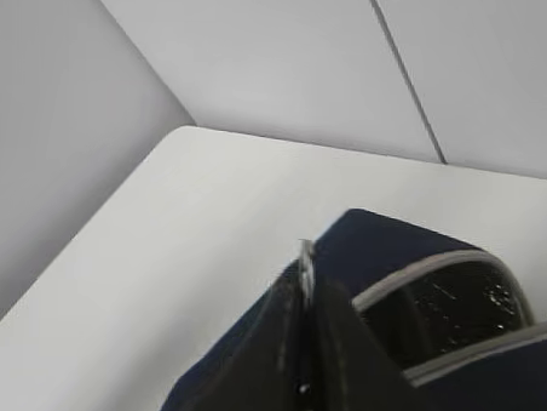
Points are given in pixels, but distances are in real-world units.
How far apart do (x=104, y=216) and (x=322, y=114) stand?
0.32 m

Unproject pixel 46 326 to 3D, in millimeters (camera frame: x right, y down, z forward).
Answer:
(-236, 126, 644)

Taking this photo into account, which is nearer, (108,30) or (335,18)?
(335,18)

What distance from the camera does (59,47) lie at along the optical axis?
68.5 centimetres

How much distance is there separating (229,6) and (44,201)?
0.35 metres

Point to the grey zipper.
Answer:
(456, 260)

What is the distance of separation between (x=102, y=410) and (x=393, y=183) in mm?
313

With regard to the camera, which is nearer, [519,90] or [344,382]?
[344,382]

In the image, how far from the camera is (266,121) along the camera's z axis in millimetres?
648

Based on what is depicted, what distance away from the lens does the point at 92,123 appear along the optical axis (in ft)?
2.40

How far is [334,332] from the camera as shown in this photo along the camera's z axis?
0.310ft

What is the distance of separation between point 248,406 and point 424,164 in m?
0.45

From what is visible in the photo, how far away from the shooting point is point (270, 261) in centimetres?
52.4

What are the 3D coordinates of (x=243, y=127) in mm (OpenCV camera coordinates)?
(-35, -91, 699)

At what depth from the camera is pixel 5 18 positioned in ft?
2.11

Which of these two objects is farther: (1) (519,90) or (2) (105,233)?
(2) (105,233)

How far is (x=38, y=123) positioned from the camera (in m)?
0.69

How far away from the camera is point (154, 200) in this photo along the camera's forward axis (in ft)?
2.28
